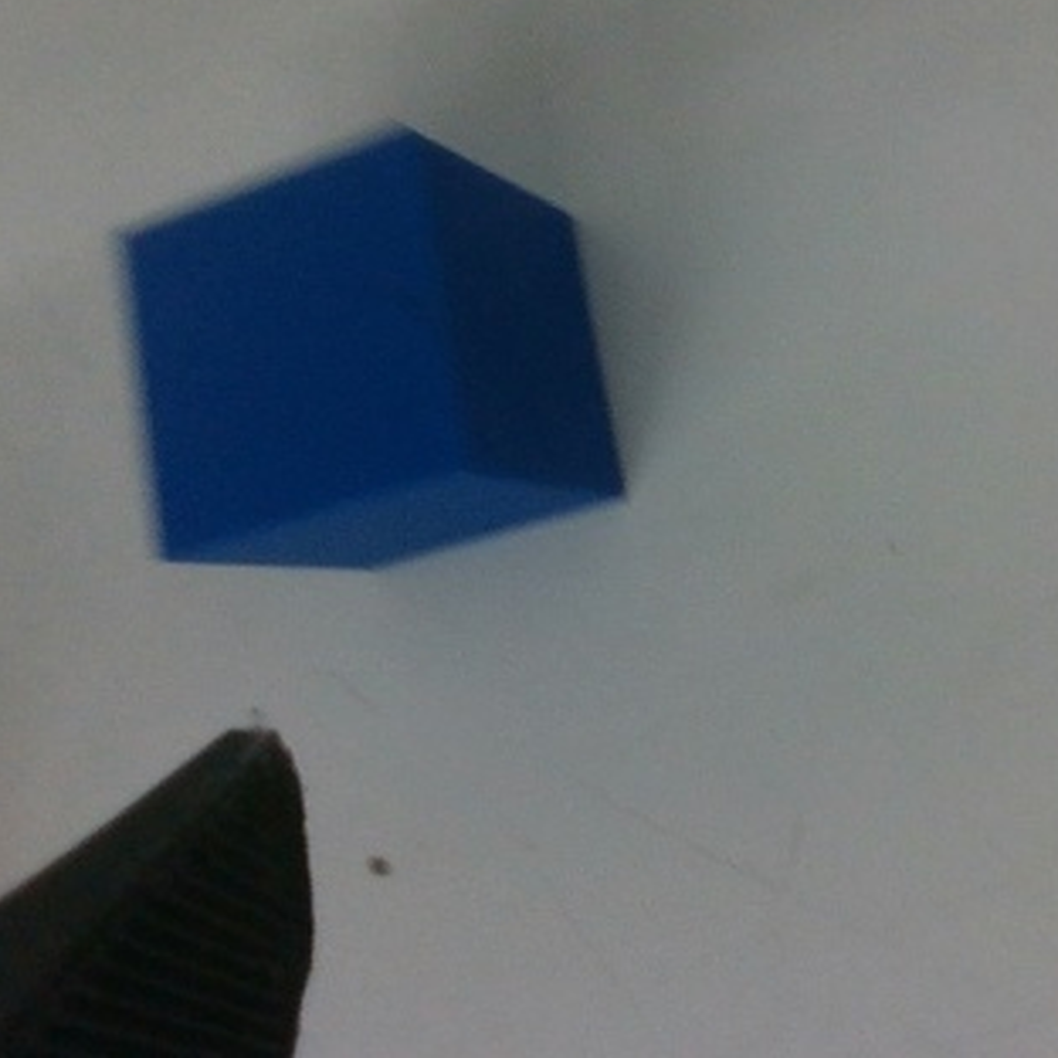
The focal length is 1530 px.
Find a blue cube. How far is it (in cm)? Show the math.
Position in the image: (361, 313)
Edges: (144, 395), (583, 309)
Span in the image = sqrt((583 - 144)**2 + (395 - 309)**2) = 447 px
Physical span ~ 6.6 cm
Distance from the camera = focal length * physical span / span in the image = 1530 * 6.6 / 447 = 22.6 cm
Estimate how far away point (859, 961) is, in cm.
21.9
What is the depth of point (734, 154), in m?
0.242
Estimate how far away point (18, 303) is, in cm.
30.0
